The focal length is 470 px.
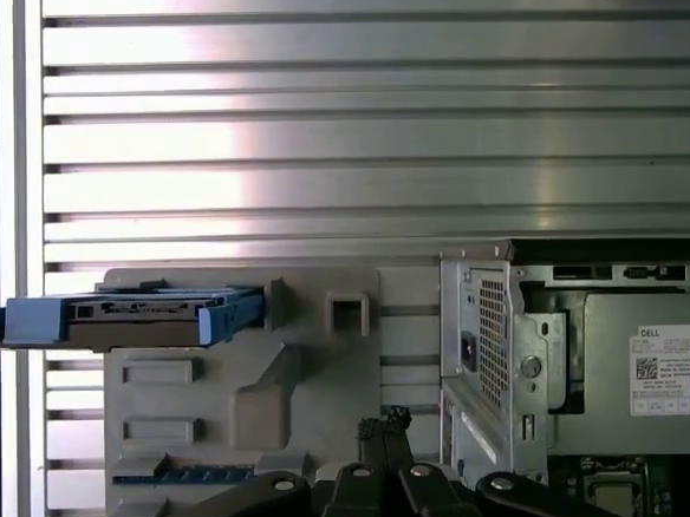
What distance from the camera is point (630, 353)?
21.6 cm

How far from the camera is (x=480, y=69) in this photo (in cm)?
37.4

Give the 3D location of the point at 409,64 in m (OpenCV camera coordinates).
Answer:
(0.052, -0.157, 0.374)

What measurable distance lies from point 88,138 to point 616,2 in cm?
44.3

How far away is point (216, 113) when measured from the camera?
37.7 centimetres

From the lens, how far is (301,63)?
1.231ft

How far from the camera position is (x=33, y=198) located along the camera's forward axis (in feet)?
1.243

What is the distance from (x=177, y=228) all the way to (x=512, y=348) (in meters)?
0.277

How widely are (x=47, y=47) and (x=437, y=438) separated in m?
0.446

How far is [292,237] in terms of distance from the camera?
1.234 ft

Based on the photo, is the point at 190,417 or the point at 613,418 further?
the point at 190,417

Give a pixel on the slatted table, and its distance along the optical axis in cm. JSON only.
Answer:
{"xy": [331, 145], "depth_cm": 37.5}

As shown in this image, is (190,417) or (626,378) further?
(190,417)

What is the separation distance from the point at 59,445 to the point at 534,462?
0.362 m

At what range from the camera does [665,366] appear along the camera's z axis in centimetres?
21.6

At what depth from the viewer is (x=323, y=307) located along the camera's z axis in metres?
0.368

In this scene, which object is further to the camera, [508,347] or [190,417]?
[190,417]

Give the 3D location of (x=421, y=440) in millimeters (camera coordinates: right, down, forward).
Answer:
(61, 146, 373)
